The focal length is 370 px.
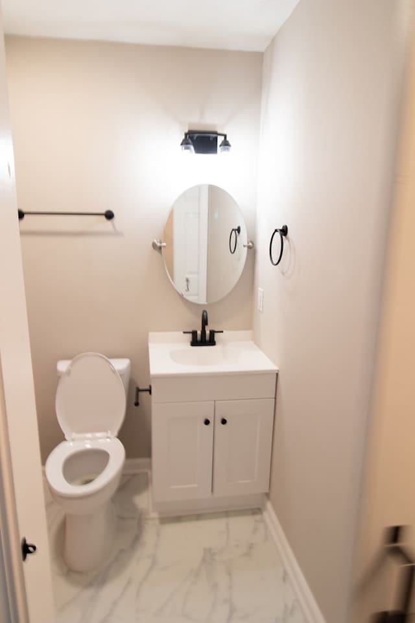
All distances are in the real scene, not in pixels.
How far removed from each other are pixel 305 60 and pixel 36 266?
5.52 feet

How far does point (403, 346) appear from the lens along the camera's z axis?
49 cm

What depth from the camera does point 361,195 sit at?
1127mm

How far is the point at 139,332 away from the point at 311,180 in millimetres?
1325

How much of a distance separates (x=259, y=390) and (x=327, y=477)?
620 millimetres

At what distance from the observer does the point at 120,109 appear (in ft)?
6.65

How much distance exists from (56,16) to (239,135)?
105cm

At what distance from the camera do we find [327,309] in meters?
1.35

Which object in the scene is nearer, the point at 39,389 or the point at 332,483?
the point at 332,483

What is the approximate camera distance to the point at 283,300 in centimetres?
180

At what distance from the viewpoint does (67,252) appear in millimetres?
2131

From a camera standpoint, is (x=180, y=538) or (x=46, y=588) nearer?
(x=46, y=588)

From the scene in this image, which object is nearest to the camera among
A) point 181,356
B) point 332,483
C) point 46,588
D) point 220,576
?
point 46,588

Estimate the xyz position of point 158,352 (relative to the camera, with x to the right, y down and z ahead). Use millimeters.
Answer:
(-280, 235, 2125)

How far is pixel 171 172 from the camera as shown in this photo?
214cm

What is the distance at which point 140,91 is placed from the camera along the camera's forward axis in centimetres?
203

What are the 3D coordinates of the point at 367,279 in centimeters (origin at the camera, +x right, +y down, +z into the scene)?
(47, -9, 110)

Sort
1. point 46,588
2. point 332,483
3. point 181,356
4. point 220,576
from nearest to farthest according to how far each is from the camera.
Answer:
1. point 46,588
2. point 332,483
3. point 220,576
4. point 181,356

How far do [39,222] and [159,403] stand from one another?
121 cm

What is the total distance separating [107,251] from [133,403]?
961 mm

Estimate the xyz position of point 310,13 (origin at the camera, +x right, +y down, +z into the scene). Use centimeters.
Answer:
(40, -117, 146)

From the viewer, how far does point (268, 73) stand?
1.99m

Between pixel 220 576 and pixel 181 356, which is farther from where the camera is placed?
pixel 181 356
